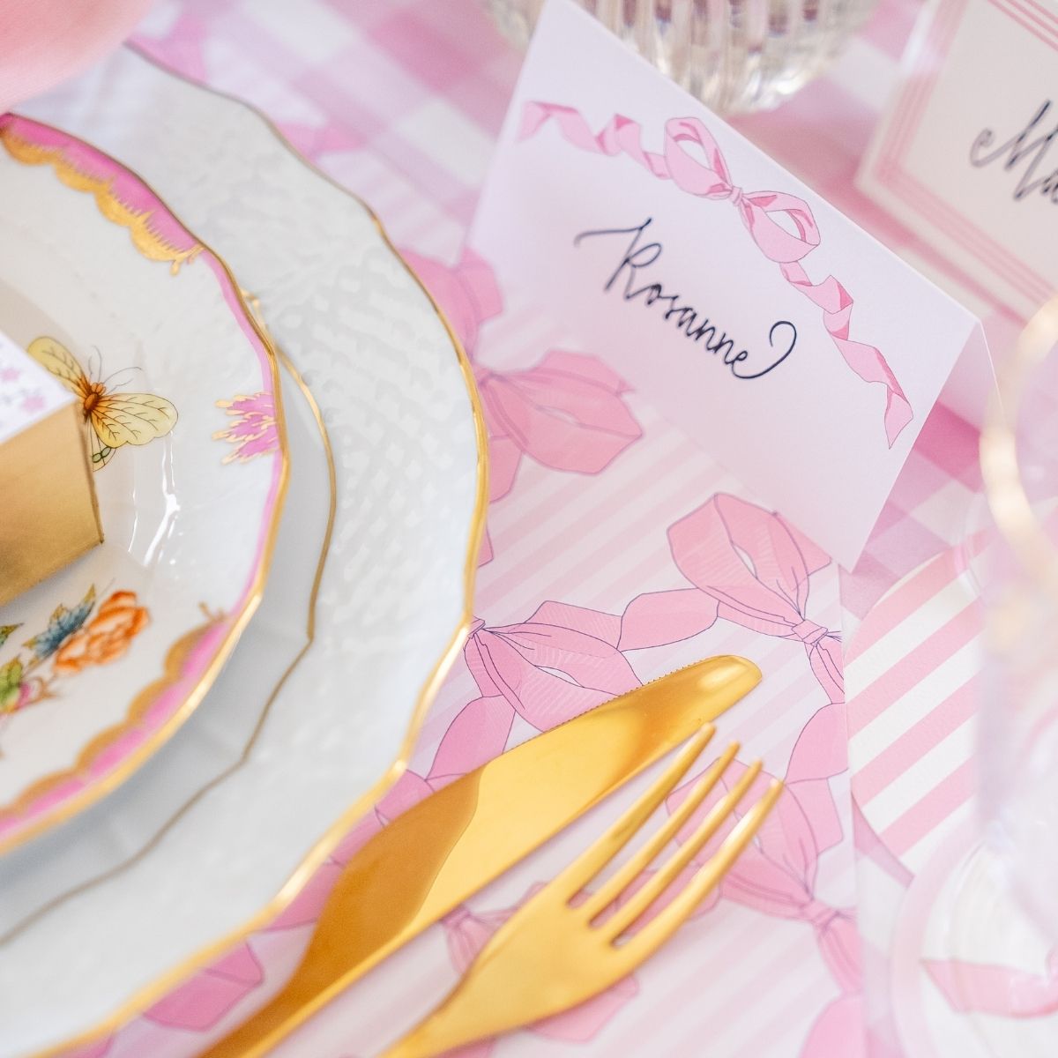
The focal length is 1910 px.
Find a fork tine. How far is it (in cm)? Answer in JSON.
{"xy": [682, 853], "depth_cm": 36.0}
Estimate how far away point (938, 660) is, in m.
0.399
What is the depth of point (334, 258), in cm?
41.4
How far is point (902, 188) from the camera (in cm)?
46.1
